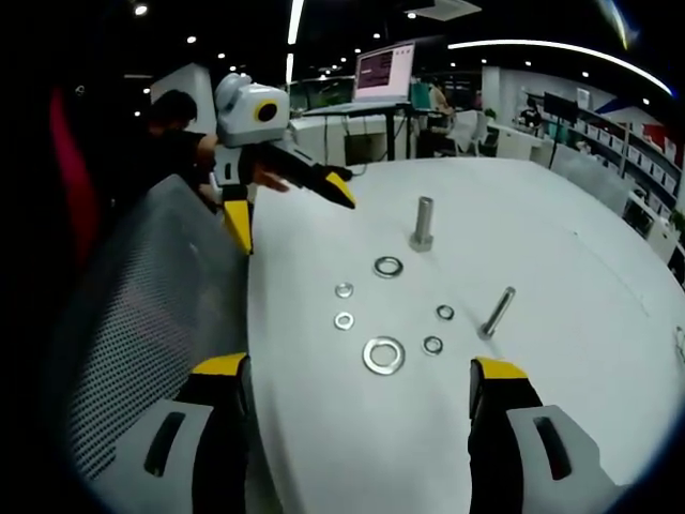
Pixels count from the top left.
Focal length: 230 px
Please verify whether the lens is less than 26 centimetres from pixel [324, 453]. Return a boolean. True
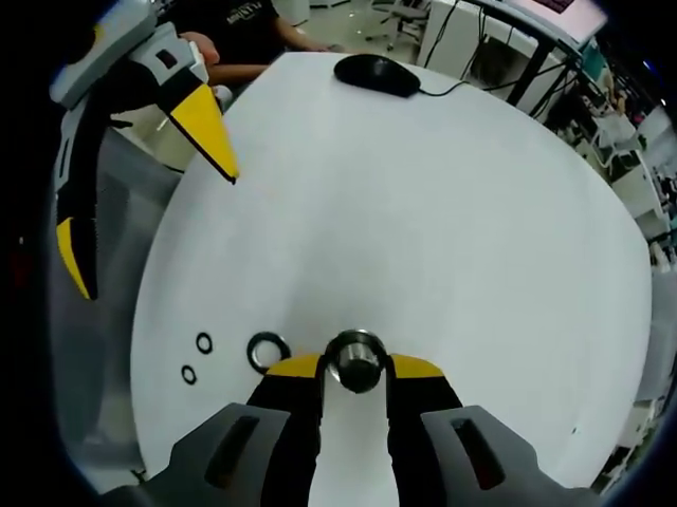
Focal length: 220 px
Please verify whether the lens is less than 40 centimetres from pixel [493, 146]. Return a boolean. True
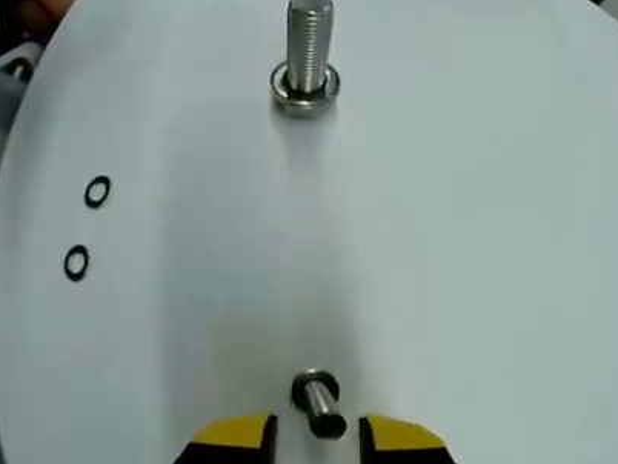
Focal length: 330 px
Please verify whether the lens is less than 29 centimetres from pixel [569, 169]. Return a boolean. True
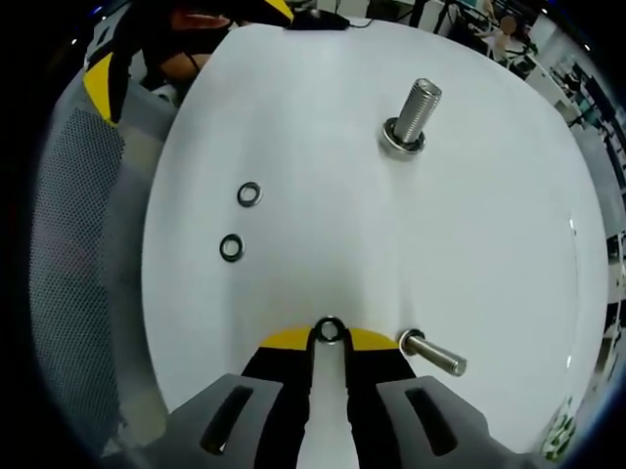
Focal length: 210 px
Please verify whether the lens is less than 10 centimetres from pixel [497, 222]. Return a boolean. False
